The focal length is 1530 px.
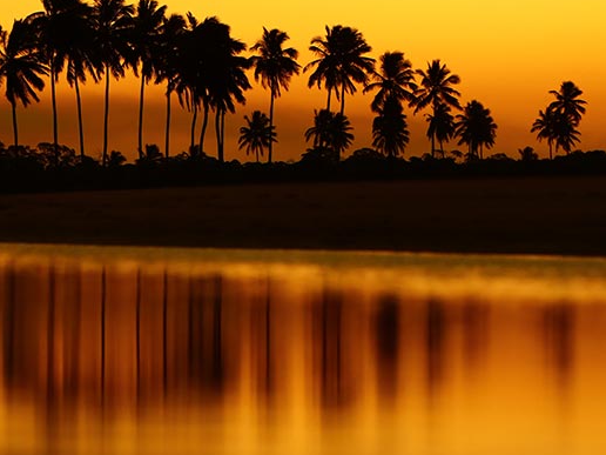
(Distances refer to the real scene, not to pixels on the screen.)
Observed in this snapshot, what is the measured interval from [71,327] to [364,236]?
133 ft

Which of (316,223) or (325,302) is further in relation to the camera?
(316,223)

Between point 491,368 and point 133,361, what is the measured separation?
5.26 metres

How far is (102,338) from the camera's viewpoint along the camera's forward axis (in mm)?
26023

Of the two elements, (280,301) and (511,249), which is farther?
(511,249)

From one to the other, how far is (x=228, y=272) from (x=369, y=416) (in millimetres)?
28406

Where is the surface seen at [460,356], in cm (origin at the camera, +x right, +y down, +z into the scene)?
(239, 197, 2351)

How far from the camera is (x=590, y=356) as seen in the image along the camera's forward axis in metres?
24.1

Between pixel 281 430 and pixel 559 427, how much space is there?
3164 millimetres

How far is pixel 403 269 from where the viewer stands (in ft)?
155

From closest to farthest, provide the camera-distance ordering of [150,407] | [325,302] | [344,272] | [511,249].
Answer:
[150,407]
[325,302]
[344,272]
[511,249]

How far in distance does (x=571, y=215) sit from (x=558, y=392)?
5204cm

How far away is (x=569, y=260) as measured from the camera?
53840 mm

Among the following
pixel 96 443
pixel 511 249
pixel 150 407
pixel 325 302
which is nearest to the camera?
pixel 96 443

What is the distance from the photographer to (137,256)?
56.0 meters

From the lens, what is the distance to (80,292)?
37.0 metres

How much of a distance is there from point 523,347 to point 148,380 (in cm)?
709

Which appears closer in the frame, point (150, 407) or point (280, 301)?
point (150, 407)

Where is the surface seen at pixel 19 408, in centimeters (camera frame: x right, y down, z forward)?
(-332, 212, 1769)

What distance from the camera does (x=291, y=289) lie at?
37924mm

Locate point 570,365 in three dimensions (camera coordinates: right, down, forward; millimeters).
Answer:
(3937, 2041, 23070)

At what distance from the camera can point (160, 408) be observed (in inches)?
703

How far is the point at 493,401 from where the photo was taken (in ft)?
62.7
